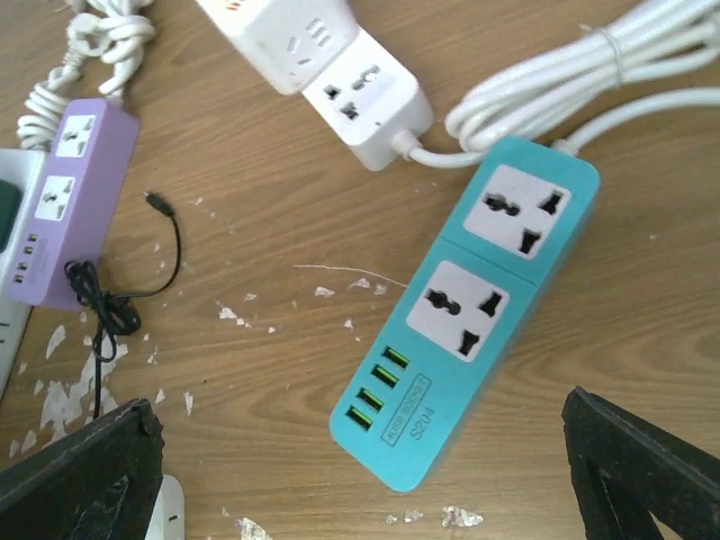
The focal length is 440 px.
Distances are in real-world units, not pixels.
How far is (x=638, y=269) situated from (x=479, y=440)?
0.103 meters

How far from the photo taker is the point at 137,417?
3.40 inches

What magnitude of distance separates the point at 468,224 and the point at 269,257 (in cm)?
12.9

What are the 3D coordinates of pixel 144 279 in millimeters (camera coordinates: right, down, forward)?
(-152, 5, 307)

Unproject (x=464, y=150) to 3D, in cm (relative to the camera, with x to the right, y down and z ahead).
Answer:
(5.0, -5.9, 21.3)

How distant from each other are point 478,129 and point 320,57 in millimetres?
95

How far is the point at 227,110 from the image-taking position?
312 mm

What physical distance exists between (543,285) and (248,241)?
0.177 m

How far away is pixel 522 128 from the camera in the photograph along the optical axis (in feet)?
0.646

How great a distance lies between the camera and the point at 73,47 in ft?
1.254

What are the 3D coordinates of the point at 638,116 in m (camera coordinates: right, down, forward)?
(0.130, -0.073, 0.204)

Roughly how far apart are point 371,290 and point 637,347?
12.5 cm

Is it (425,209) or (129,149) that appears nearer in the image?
(425,209)

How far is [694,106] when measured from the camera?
0.642 ft

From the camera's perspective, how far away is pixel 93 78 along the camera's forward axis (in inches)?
15.20

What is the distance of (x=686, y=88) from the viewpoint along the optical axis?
19.9 centimetres

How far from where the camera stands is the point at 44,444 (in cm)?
31.0

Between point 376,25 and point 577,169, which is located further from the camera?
point 376,25

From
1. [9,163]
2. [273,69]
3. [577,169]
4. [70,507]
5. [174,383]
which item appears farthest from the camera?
[9,163]

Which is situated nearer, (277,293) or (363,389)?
(363,389)

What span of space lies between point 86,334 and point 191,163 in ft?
0.482

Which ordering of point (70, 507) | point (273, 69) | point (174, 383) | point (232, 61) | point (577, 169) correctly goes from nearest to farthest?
point (70, 507)
point (577, 169)
point (273, 69)
point (174, 383)
point (232, 61)

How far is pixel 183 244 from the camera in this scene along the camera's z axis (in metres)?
0.300
